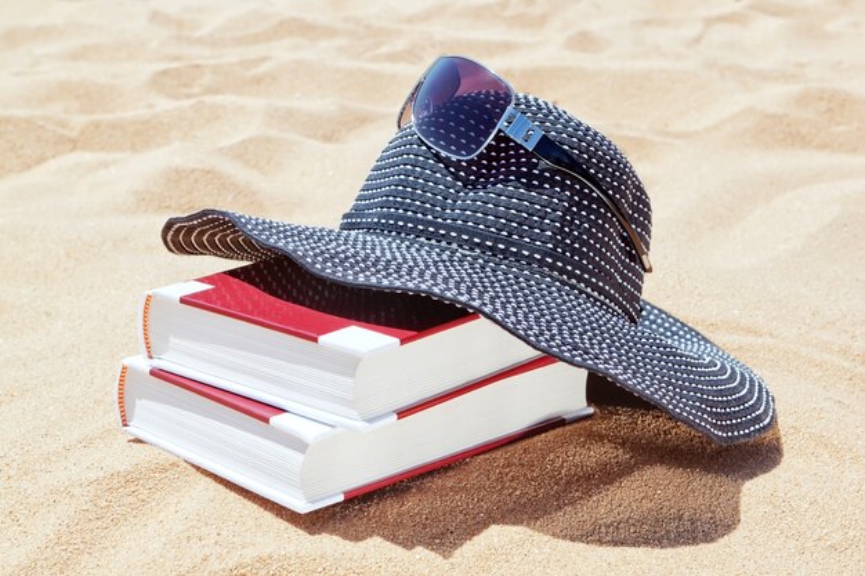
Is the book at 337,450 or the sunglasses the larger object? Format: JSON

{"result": "book"}

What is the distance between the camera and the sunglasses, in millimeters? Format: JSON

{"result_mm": 1014}

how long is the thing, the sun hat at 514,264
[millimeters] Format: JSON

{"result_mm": 370}

